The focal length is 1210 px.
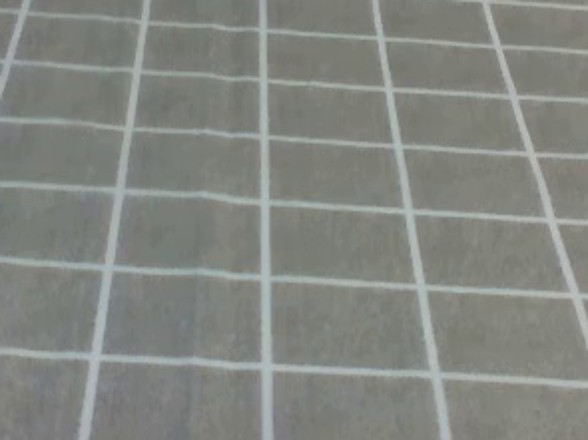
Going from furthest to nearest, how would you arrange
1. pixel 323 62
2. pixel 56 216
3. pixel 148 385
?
1. pixel 323 62
2. pixel 56 216
3. pixel 148 385

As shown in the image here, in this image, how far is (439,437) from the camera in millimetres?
324

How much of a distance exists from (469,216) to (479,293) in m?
0.041

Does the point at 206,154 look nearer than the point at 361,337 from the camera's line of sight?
No

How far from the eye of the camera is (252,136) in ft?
1.408

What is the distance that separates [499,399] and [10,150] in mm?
183

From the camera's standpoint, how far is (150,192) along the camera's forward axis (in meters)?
0.396

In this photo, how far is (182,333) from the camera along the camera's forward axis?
0.344 meters

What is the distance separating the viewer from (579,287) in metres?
0.383

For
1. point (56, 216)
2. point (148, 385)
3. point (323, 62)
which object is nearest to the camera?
point (148, 385)

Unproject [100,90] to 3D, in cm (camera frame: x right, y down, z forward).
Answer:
(-7.1, -4.7, 44.2)

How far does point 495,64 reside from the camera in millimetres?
489

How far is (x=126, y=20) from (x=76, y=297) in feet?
0.552

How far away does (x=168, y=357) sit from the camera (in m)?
0.335

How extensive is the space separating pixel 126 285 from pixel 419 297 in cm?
8.9

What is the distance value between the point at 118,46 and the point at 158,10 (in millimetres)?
34

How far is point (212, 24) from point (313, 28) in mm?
41

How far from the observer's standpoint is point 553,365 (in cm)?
35.2

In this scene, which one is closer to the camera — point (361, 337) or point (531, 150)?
point (361, 337)

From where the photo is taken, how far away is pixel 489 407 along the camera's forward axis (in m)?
0.335

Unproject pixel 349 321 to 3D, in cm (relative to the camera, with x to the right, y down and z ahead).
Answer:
(1.7, 3.0, 35.7)

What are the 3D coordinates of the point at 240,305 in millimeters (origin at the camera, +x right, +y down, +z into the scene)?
(-16, 25, 356)
